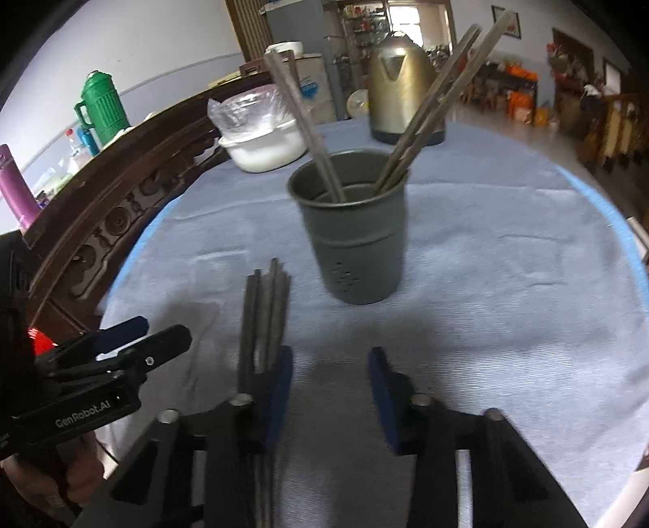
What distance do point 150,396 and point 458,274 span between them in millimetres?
316

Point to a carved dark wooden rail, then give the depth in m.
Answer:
(122, 211), 0.353 m

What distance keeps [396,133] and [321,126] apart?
256mm

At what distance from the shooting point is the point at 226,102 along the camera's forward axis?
31.6 centimetres

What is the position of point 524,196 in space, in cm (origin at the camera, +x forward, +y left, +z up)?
(25.5, -27.7, 12.7)

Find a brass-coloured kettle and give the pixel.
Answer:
[402,94]

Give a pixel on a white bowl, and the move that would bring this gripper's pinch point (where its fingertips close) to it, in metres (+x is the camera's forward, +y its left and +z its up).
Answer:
(264,150), offset (0.243, 0.111, 0.268)

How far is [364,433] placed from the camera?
0.467 ft

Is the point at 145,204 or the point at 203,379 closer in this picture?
the point at 203,379

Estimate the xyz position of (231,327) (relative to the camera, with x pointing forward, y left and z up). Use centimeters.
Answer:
(21.5, 9.0, -3.8)

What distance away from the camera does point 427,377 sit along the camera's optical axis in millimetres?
157

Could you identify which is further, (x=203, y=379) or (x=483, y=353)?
(x=203, y=379)

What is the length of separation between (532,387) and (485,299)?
8.6cm

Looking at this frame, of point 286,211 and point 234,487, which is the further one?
point 286,211

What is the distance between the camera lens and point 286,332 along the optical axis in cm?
20.2

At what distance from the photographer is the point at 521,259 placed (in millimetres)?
197

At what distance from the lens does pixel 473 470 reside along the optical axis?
0.178 ft

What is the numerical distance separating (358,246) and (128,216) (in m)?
0.49

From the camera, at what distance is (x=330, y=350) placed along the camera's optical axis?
185 millimetres

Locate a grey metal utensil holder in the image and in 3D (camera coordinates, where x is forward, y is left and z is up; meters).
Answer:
[357, 244], at (0.152, -0.018, 0.026)

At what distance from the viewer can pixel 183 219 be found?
1.231ft
